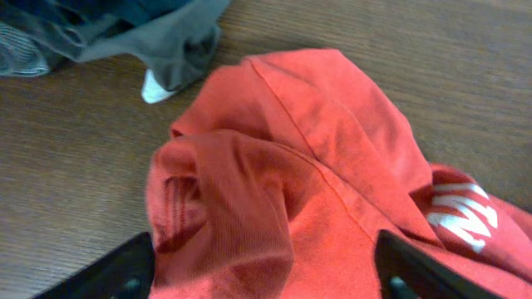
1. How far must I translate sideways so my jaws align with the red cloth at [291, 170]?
Probably 0.5 inches to the right.
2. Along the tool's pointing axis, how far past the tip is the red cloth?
About 1.8 inches, forward only.
